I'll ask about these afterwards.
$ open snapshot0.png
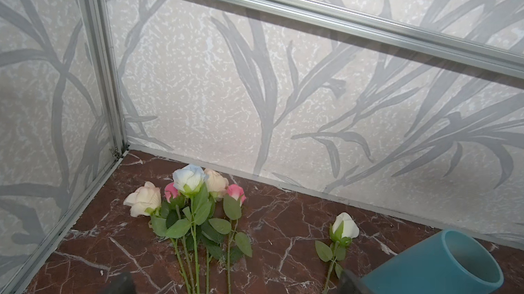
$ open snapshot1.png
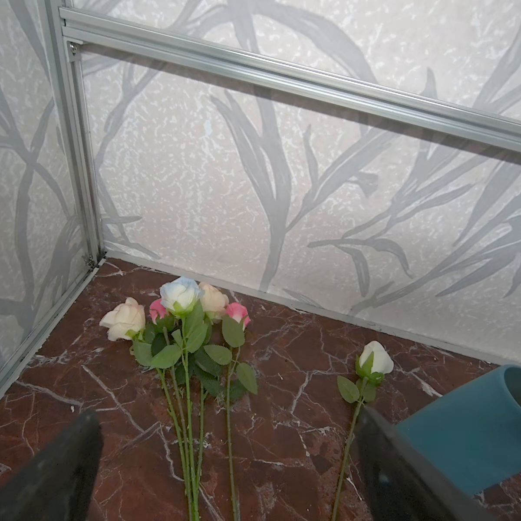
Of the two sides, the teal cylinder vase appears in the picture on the right.
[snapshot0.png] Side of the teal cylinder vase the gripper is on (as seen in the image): left
